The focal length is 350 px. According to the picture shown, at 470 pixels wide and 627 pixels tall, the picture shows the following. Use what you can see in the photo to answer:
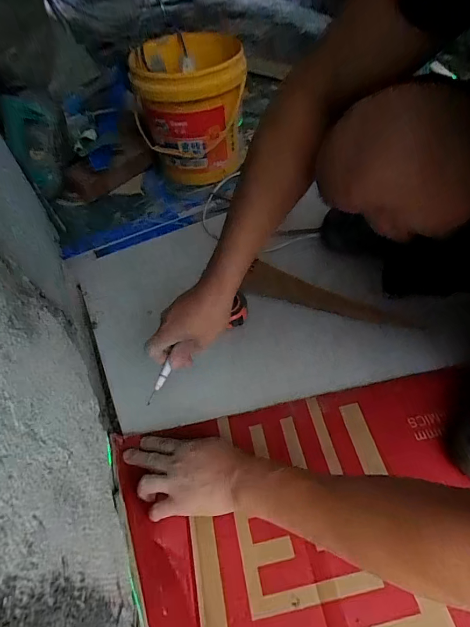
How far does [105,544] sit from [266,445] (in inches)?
9.94

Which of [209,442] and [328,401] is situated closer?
[209,442]

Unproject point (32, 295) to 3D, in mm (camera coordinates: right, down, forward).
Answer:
(-196, -17, 341)

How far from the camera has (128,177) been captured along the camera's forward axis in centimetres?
84.7

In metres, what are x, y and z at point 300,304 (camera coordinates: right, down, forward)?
(0.117, -0.016, 0.628)

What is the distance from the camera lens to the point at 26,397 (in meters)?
0.24

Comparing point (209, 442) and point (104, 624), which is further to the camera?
point (209, 442)

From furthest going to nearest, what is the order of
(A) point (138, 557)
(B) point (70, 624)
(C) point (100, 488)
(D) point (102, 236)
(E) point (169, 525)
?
(D) point (102, 236), (E) point (169, 525), (A) point (138, 557), (C) point (100, 488), (B) point (70, 624)

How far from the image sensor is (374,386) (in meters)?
0.52

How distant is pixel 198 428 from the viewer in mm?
498

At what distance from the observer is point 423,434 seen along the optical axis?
480 mm

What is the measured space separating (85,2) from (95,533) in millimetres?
1440

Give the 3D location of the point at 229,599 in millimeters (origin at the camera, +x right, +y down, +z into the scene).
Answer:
(-6, 311, 383)

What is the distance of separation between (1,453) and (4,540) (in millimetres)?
43

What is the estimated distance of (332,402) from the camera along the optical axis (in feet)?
1.68

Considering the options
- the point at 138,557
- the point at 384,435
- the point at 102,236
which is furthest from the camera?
the point at 102,236

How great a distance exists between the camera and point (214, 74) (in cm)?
66.5

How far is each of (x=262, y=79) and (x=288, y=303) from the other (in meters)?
0.82

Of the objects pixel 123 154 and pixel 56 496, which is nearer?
pixel 56 496

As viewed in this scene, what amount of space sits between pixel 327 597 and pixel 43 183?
0.92m

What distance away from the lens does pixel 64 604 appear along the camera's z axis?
19.4 centimetres

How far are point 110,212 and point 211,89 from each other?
34.1cm

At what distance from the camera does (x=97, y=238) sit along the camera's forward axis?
0.77m
